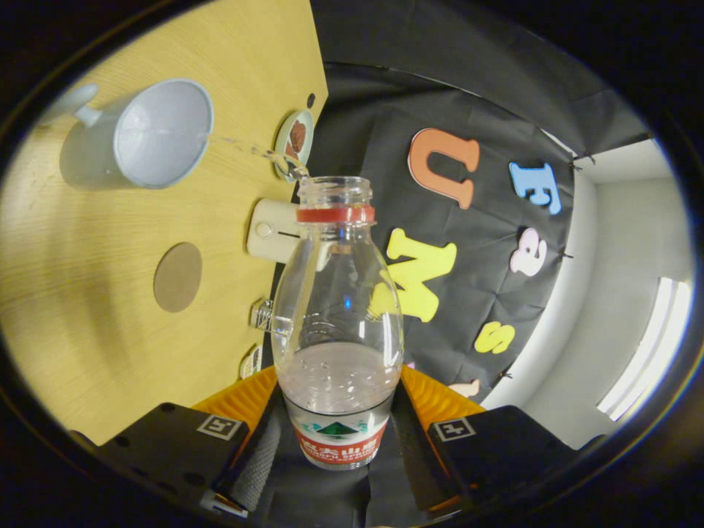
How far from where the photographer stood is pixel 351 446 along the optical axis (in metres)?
0.092

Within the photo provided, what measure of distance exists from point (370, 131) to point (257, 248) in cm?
62.6

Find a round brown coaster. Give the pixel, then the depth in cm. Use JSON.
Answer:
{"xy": [177, 277], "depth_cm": 25.6}

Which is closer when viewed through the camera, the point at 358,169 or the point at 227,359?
the point at 227,359

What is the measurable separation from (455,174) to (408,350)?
84.5 centimetres

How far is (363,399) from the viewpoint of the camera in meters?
0.088

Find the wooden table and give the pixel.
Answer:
[83, 308]

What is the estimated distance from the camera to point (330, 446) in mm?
91

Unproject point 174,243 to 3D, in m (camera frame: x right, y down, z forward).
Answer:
(-0.216, -0.031, 0.237)

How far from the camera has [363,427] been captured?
0.296 ft

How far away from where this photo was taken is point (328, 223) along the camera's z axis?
88 mm

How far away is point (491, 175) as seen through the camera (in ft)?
2.701

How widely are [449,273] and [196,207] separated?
2.861 ft

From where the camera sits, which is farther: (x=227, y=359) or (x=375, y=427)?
(x=227, y=359)

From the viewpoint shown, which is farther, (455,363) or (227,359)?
(455,363)

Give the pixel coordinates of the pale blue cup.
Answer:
[160,132]

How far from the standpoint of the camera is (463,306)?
3.104 ft

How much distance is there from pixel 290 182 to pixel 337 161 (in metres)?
0.249

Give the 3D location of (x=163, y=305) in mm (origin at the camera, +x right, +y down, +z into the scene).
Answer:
(-238, 58, 233)

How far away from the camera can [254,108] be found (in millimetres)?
287

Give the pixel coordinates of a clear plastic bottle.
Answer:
(336, 308)
